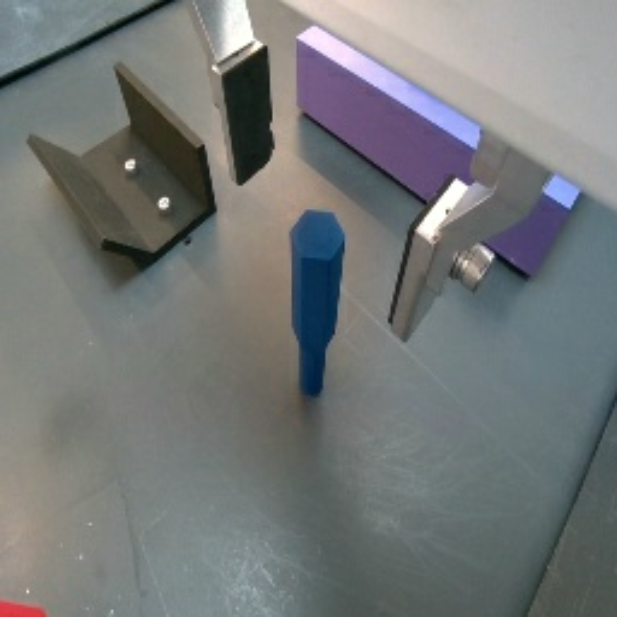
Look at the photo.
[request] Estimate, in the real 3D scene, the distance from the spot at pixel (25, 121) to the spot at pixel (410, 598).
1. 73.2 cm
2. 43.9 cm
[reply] 2
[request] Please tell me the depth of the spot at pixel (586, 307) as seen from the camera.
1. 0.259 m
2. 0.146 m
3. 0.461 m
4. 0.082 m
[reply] 1
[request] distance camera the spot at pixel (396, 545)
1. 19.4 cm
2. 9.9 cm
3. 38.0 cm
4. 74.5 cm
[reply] 1
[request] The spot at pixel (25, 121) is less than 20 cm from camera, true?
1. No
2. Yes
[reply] 1
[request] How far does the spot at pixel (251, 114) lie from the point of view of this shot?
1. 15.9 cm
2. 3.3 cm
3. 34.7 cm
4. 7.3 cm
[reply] 1
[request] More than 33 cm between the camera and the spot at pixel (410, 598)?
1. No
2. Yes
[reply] 1
